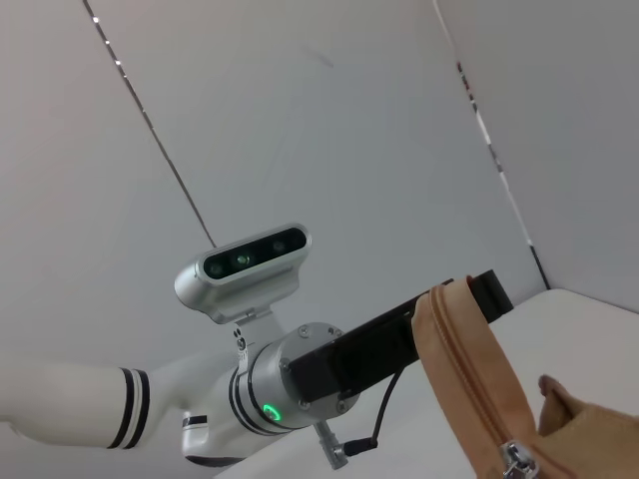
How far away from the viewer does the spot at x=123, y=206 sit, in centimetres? Approx. 78.2 cm
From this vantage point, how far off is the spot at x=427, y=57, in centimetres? Approx. 83.7 cm
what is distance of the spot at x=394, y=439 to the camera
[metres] Approx. 0.711 m
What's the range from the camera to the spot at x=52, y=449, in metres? Approx. 0.810 m
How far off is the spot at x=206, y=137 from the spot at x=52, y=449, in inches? Approx. 18.2 in
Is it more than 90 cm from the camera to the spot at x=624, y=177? No
